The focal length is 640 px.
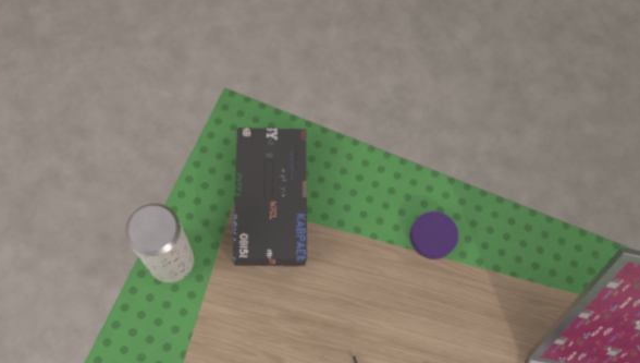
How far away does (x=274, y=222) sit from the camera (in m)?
0.716

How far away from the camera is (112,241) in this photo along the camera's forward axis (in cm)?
167.2

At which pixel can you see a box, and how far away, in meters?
[270, 197], 0.726 meters

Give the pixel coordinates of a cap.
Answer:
(433,234)

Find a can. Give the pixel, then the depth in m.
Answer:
[160,242], 0.601 m

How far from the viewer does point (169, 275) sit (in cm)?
68.3

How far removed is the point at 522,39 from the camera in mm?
2003

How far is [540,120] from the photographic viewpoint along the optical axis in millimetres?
1909

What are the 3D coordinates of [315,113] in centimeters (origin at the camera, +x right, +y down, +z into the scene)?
(-1.6, -19.4, 185.5)

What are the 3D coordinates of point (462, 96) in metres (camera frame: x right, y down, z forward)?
(0.416, -0.249, 1.915)

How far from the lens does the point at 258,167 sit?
0.738 m

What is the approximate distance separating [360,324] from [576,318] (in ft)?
0.736

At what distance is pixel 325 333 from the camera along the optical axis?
717mm

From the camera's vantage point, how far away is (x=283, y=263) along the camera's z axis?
724 mm
